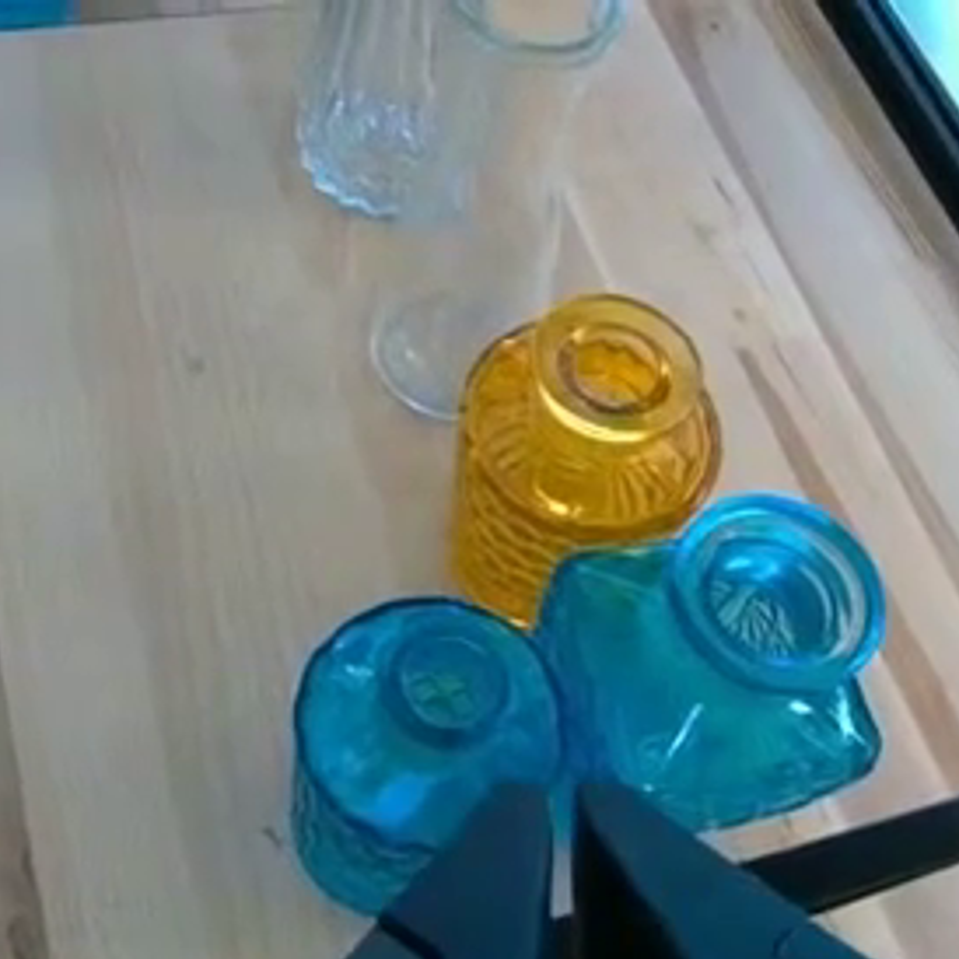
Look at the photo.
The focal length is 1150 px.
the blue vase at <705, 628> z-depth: 24.0 centimeters
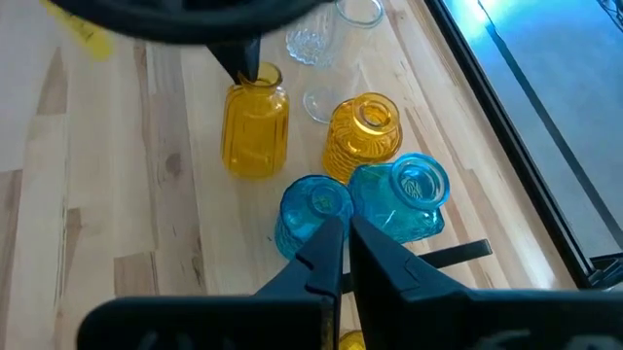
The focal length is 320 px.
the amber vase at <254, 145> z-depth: 29.9 centimeters
